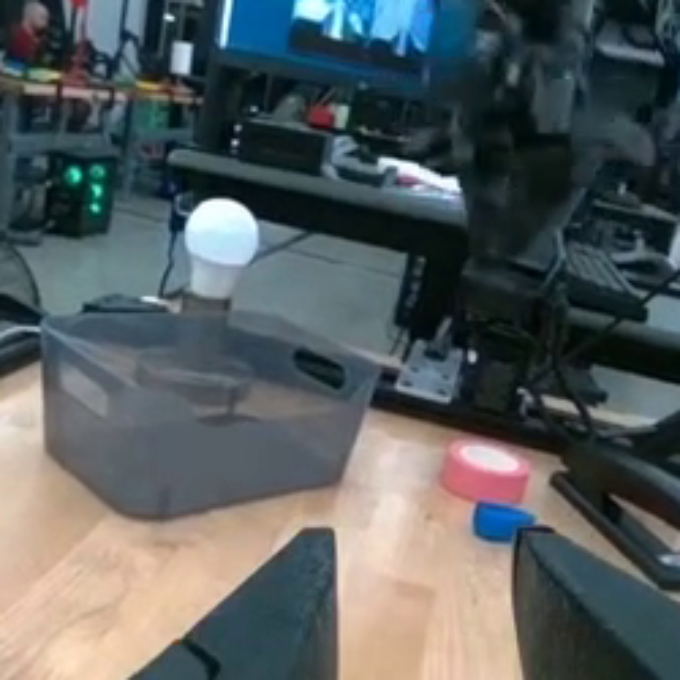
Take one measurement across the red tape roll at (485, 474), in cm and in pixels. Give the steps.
Physical span ~ 6.1 cm
Edges: (442, 471), (529, 471)
Span in pixels = 529 - 442 = 87 px
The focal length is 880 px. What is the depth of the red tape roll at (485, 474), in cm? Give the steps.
Distance from the camera = focal length * physical span / span in pixels = 880 * 6.1 / 87 = 61.7 cm
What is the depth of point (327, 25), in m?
1.150
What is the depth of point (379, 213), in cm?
105.7
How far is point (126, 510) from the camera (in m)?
0.500
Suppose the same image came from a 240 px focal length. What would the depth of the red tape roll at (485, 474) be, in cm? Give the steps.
Distance from the camera = focal length * physical span / span in pixels = 240 * 6.1 / 87 = 16.8 cm
